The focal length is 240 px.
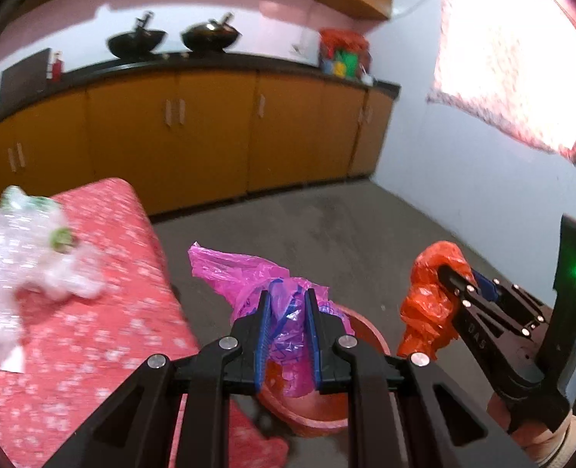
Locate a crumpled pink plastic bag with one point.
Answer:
(247, 273)

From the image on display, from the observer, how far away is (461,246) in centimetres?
132.5

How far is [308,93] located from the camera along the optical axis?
1.11m

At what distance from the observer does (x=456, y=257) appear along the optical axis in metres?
0.18

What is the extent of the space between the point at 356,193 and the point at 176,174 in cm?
121.8

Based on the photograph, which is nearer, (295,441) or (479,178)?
(295,441)

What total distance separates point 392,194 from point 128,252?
6.216ft

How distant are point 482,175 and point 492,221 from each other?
1.036ft

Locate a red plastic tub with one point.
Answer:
[316, 414]

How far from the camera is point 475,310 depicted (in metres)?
0.11

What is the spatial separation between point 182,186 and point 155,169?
0.17 meters

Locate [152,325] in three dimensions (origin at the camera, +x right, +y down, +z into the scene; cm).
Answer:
(-11.9, 7.9, 17.1)

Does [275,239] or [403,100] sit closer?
[275,239]

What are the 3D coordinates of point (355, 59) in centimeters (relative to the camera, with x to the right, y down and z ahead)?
(52.3, -137.3, 143.6)

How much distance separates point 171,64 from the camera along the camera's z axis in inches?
26.30

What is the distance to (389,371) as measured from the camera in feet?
0.21

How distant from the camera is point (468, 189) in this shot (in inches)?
49.34

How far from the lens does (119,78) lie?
1.883 feet

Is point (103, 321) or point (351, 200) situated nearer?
point (103, 321)
